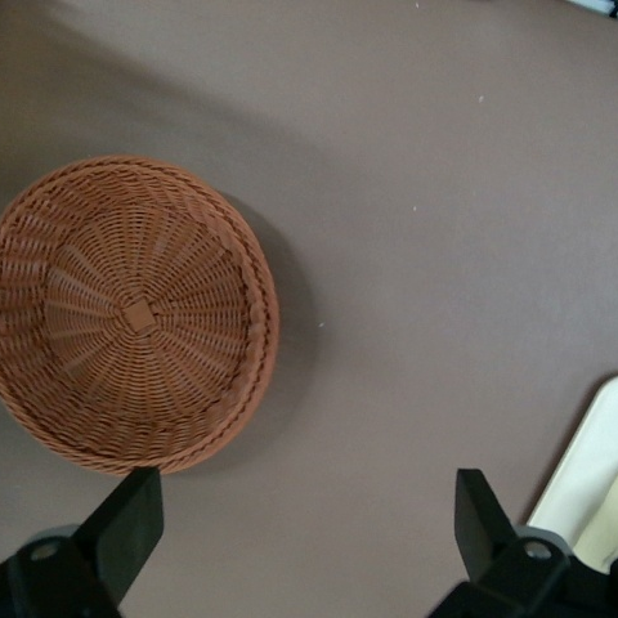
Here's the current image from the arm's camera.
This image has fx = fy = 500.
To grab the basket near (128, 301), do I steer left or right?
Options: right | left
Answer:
left
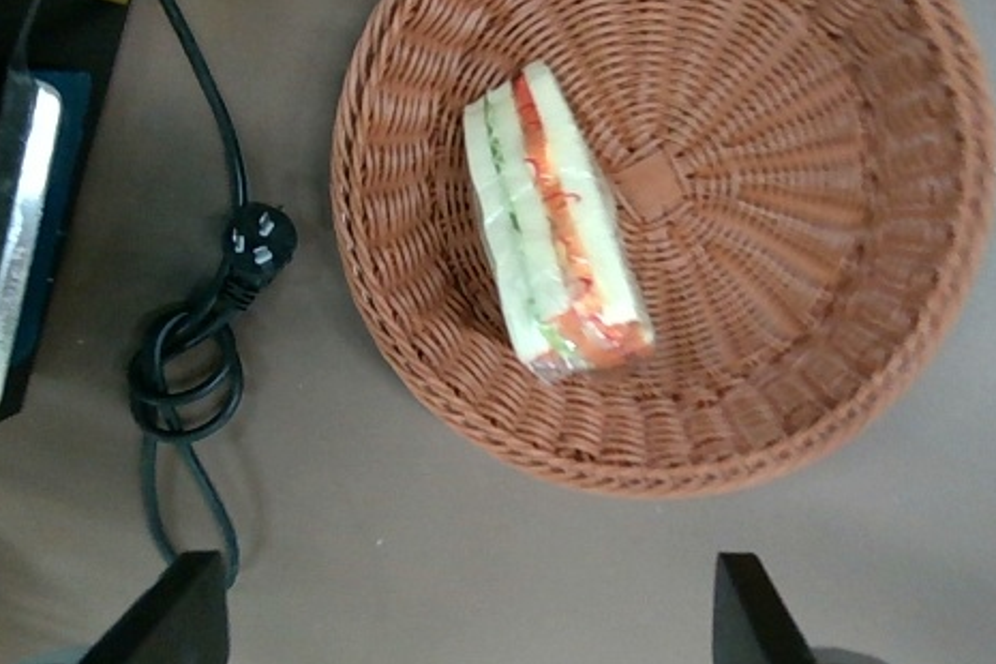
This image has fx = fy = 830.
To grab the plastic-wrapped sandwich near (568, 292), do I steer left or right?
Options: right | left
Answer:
right
